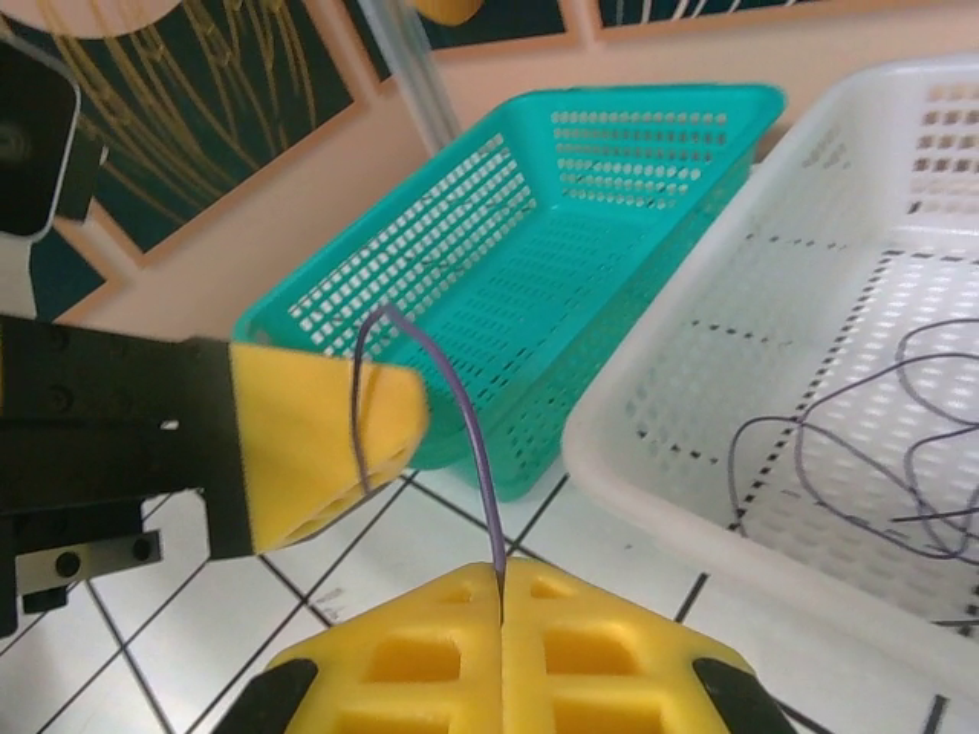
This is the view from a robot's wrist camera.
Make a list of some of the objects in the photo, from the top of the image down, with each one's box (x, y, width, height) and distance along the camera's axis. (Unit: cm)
1. white plastic basket: [563, 55, 416, 642], 40.1 cm
2. teal plastic basket: [234, 84, 549, 416], 55.5 cm

